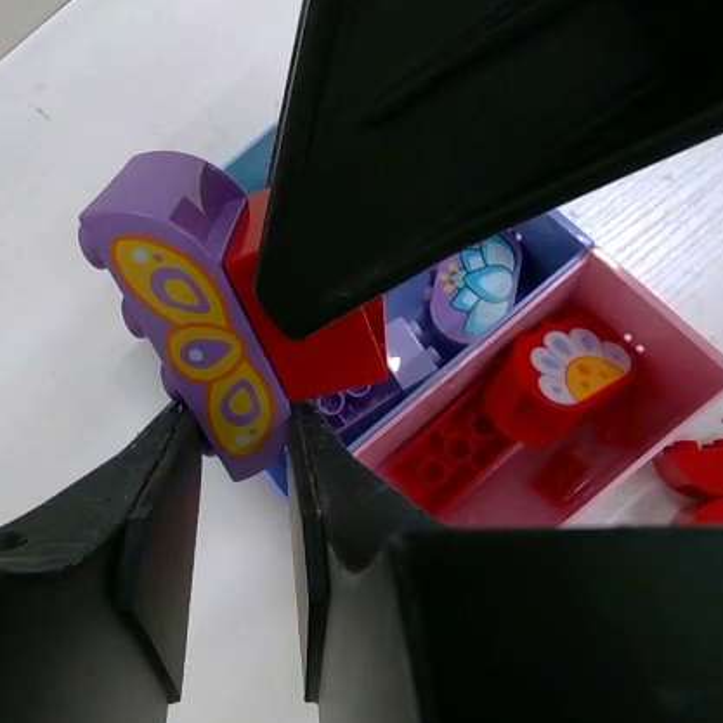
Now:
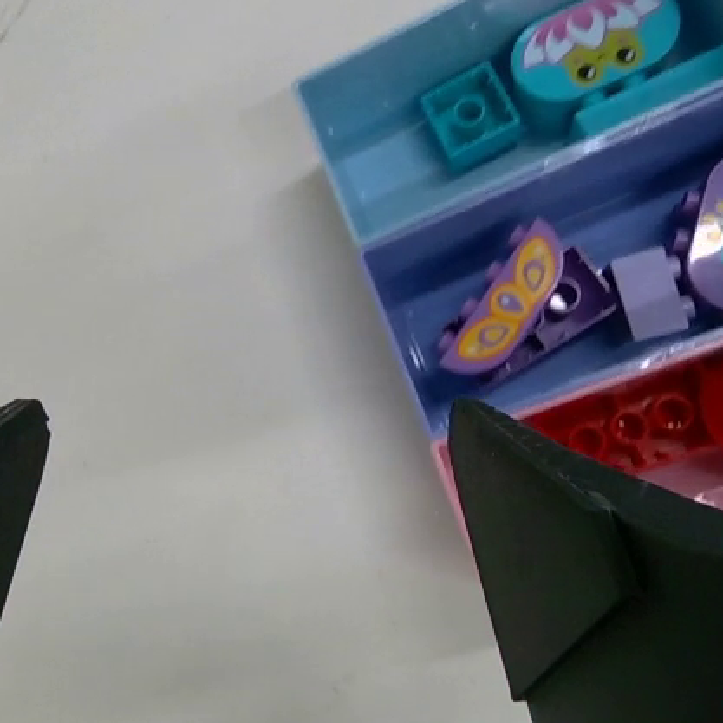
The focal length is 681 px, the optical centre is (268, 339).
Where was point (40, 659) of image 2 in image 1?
out of view
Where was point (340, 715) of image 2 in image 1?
out of view
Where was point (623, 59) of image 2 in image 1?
hidden
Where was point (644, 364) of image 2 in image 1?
[424, 390]
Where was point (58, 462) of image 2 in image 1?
out of view
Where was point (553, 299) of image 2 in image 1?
hidden
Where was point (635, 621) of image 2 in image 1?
on the gripper
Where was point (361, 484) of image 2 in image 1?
[266, 575]
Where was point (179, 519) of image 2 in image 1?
hidden
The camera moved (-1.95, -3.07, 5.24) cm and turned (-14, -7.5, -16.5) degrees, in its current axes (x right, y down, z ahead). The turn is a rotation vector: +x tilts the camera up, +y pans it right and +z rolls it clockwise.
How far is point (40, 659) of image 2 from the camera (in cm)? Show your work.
Same point in image 1: out of view, so can't triangulate
Depth by eye: about 35.2 cm
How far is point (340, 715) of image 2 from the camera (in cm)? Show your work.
Same point in image 1: out of view, so can't triangulate
Depth by eye: about 30.0 cm
